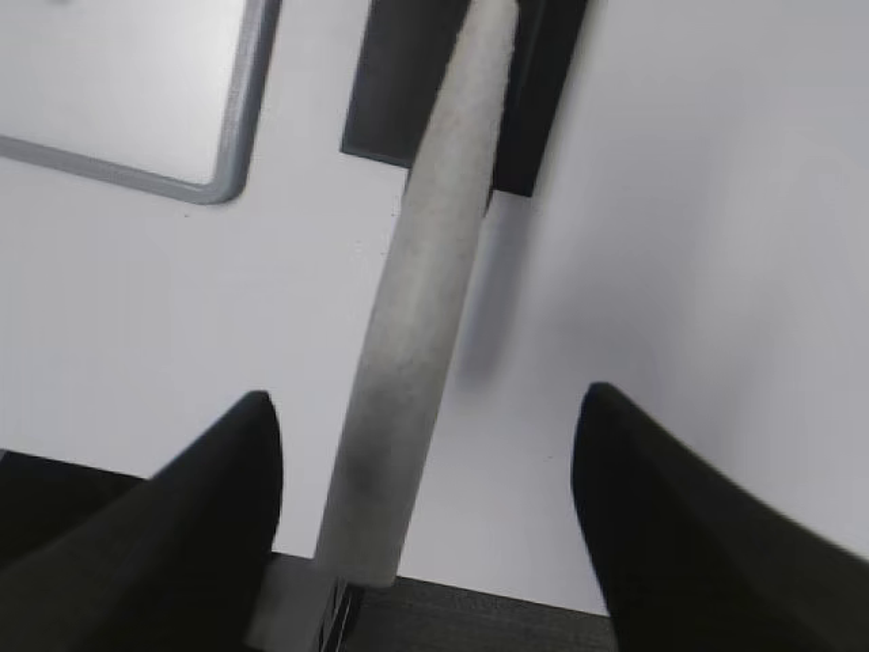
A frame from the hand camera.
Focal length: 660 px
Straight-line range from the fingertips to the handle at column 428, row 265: 0.032 m.
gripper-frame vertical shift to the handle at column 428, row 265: Up 0.027 m.
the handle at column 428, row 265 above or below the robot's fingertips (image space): Above.
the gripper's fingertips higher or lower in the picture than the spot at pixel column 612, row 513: Higher.
